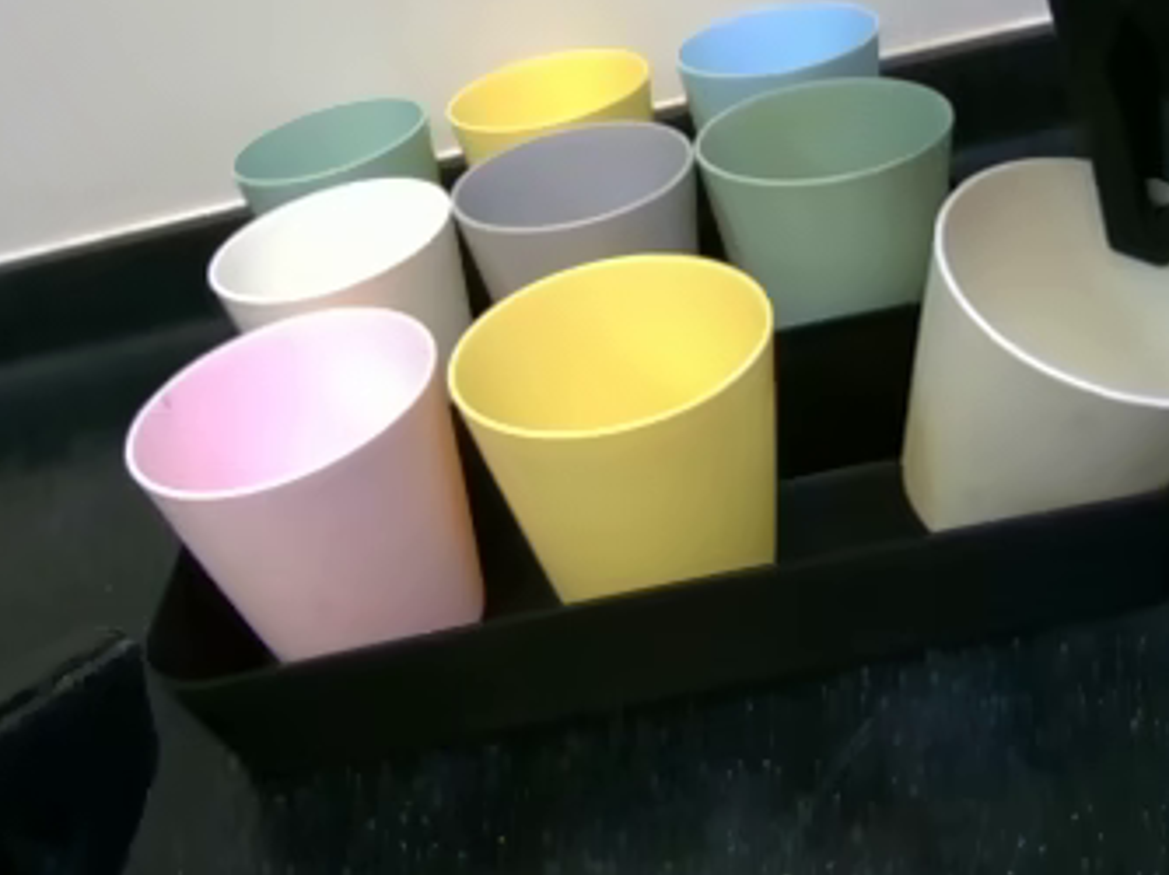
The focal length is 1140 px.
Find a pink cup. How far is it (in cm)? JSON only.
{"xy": [309, 495], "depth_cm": 24.8}
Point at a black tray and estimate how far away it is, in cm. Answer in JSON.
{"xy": [691, 628], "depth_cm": 26.9}
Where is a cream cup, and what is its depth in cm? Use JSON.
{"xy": [1041, 386], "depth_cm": 24.1}
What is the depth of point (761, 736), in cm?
27.3
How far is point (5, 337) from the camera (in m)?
0.53
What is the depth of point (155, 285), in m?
0.52
